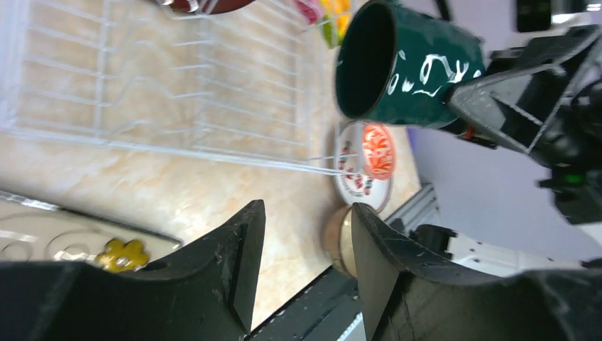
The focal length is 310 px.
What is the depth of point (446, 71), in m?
0.211
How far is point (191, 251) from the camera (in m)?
0.085
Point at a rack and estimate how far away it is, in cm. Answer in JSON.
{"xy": [132, 76], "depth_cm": 35.9}
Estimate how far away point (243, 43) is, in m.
0.476
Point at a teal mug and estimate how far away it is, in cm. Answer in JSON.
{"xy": [408, 55], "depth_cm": 19.8}
